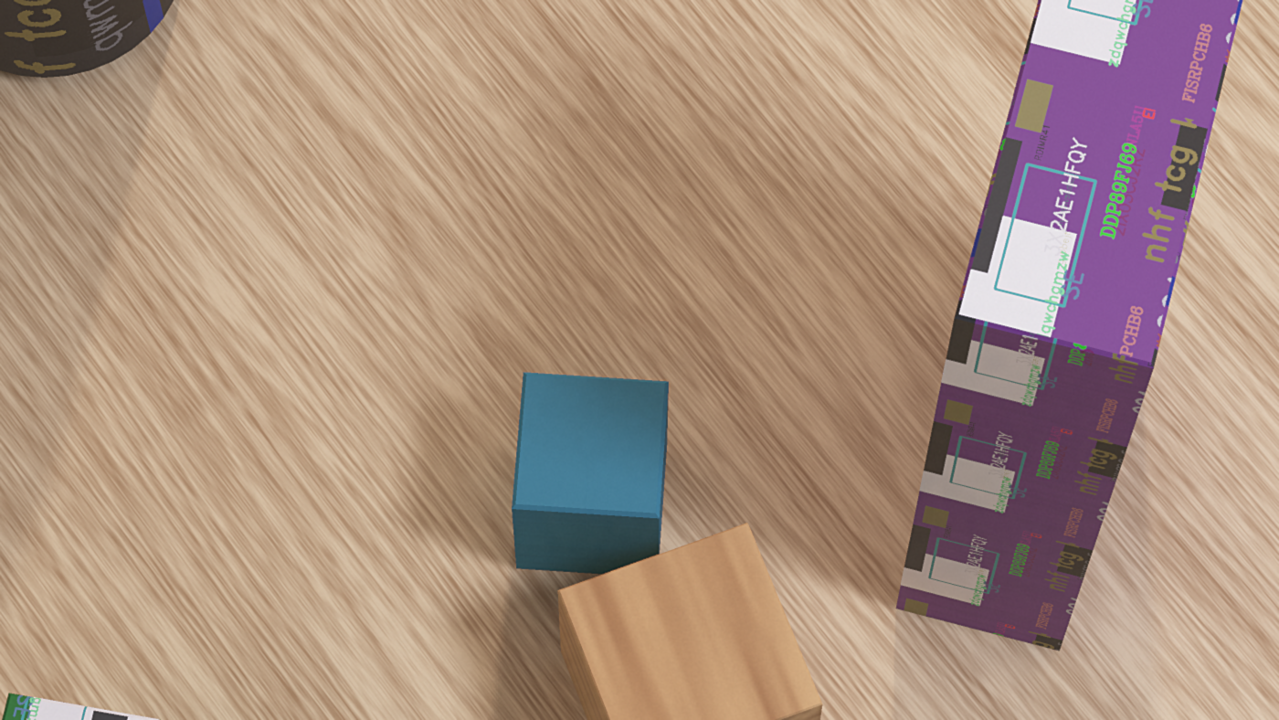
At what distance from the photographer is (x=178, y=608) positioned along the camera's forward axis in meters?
0.93

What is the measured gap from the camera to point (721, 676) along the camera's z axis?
0.88 m

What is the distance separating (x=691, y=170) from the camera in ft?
3.20

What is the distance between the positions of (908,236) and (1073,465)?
161 millimetres

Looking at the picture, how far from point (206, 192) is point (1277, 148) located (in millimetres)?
267

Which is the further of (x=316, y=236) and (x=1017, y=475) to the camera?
(x=316, y=236)

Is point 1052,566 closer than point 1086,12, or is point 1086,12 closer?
point 1086,12

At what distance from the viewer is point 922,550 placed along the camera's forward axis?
0.89 meters

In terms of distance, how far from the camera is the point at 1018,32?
0.99 metres

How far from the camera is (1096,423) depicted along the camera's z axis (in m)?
0.79

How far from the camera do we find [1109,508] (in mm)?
942

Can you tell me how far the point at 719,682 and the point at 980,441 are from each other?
95 mm

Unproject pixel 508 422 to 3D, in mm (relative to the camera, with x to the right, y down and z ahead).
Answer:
(-32, 15, 950)

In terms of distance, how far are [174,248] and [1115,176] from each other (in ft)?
0.93

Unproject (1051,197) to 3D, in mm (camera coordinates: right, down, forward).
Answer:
(81, -32, 774)

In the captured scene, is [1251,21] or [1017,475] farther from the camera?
[1251,21]

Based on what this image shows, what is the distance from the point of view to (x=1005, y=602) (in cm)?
90.7

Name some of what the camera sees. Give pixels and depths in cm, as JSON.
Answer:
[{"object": "box", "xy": [1063, 308], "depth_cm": 76.5}]
